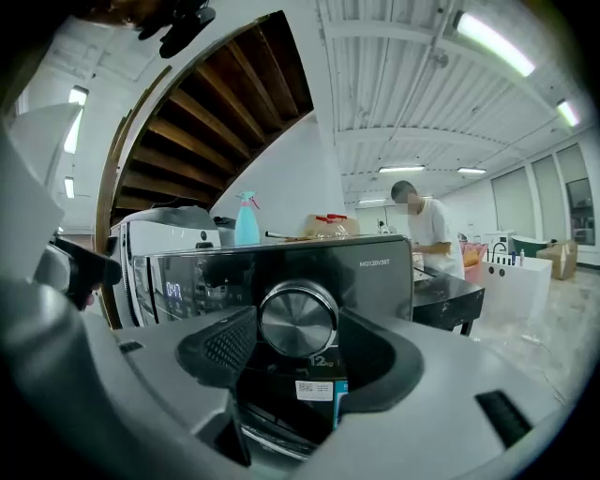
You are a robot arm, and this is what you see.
nearest to cam (point (323,229)|point (214,154)): point (323,229)
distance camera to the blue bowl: no blue bowl visible
distance camera to point (416,161): 304 cm
the person observed depth: 80 cm
